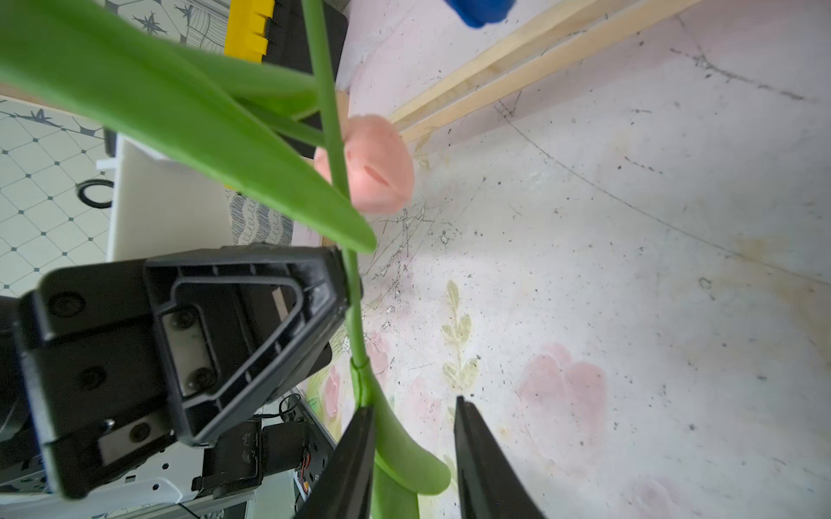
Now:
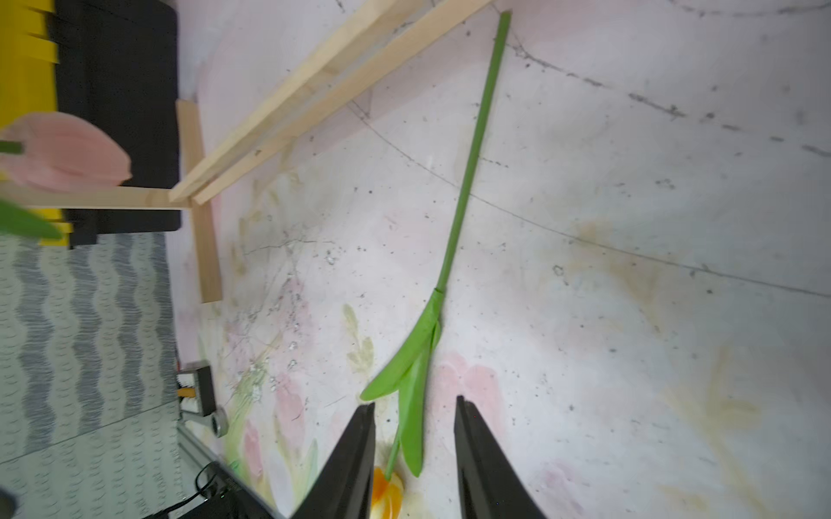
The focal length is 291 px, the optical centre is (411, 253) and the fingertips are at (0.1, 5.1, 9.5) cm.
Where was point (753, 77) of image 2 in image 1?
out of view
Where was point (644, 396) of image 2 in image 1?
[798, 436]
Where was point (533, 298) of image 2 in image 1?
[666, 306]
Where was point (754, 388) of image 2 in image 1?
out of view
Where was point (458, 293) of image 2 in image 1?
[577, 288]
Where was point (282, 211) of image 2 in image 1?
[407, 191]
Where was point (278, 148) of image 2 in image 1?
[417, 136]
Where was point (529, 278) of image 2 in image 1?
[665, 286]
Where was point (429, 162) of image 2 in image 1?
[569, 161]
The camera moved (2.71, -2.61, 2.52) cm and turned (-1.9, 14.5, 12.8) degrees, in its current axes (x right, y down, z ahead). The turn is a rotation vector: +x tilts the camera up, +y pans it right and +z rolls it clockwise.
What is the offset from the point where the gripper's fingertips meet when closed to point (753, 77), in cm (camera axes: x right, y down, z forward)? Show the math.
In image 1: out of view, so can't triangulate
Depth ≈ 9.9 cm
Right of the camera ≈ 11.7 cm
Down from the camera ≈ -5.6 cm
From the fingertips = (right, down, depth) - fingertips = (11.7, -5.6, 9.9) - (0.1, 5.1, 9.5) = (11.6, -10.7, 0.4) cm
Between the fingers? no
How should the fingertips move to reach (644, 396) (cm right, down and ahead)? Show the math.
In image 1: (798, 436)
Lens distortion: small
With the camera's turn undone = (798, 436) rotated by (1.9, -14.5, -12.8) degrees = (660, 321)
Disparity in y = 321 - 396 = -75 px
Pixels from centre = 321 - 253 = 68 px
Depth = (focal length * move down - pixels from centre * move ahead) / disparity = (291 * (-2.61) - 68 * 2.52) / (-75) = (-759.51 - 171.36) / (-75) = -930.87 / (-75) = 12.4 cm
Right of the camera ≈ 10.0 cm
Down from the camera ≈ 5.7 cm
From the fingertips = (right, down, depth) - fingertips = (10.0, 5.7, 12.4) - (0.1, 5.1, 9.5) = (9.9, 0.6, 2.9) cm
Between the fingers? no
